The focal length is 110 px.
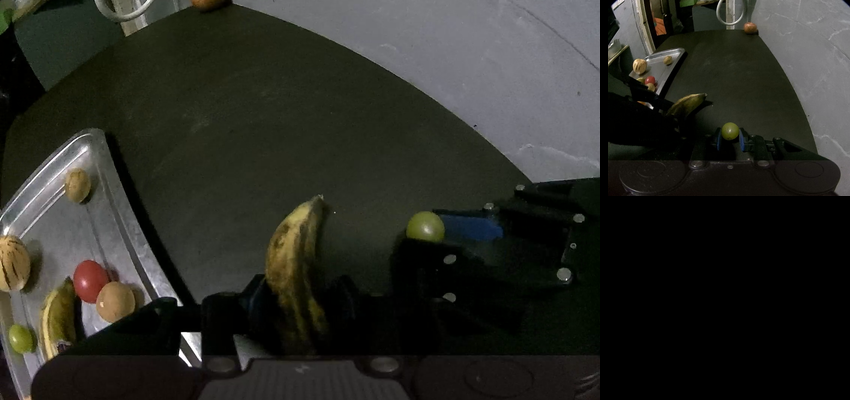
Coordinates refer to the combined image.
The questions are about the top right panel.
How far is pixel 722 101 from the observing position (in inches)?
8.38

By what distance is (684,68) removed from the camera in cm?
28.3

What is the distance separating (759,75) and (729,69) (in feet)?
0.247

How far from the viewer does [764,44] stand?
0.390 m

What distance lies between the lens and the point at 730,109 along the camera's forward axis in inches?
7.94

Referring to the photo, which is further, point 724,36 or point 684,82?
point 724,36

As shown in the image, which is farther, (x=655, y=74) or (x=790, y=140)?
(x=655, y=74)

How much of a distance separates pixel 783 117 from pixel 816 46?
0.153m

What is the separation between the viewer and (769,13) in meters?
0.296

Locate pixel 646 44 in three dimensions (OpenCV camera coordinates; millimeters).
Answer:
(-754, -532, 701)

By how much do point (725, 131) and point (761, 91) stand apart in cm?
12.8

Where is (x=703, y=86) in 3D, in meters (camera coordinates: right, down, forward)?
(-0.059, -0.036, 0.238)

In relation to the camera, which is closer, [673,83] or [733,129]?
[733,129]

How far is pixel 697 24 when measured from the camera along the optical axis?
0.955 m

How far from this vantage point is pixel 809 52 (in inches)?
6.58

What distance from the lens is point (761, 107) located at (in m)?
0.205

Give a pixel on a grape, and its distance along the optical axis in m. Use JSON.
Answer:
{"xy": [730, 131], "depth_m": 0.142}

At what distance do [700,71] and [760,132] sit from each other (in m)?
0.203
